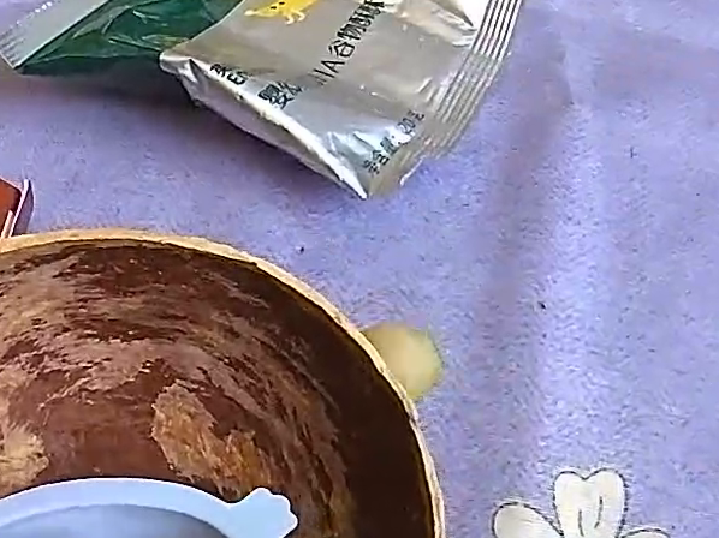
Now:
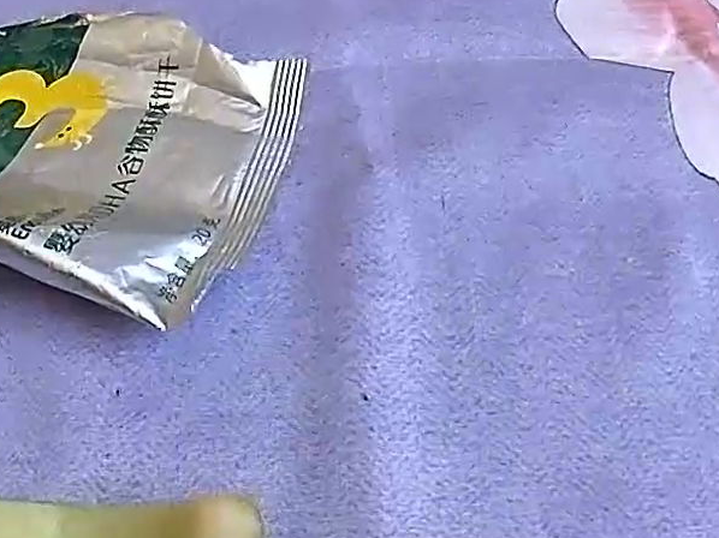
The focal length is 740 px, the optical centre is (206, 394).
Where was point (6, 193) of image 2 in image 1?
[217, 45]
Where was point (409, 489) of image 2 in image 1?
[569, 399]
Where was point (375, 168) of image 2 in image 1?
[575, 106]
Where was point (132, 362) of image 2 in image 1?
[321, 225]
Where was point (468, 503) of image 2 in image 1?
[619, 427]
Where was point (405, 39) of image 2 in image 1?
[611, 2]
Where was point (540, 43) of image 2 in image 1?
out of view
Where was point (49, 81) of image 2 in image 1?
out of view
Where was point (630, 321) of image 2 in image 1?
out of view
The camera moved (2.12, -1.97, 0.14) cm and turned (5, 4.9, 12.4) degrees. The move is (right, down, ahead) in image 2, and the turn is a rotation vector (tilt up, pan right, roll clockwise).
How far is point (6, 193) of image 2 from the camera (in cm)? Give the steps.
In image 1: (217, 45)
Lens distortion: too large to triangulate
Depth by eye ≈ 18.3 cm
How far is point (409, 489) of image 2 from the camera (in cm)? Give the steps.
In image 1: (569, 399)
Lens distortion: too large to triangulate
Depth by eye ≈ 14.0 cm
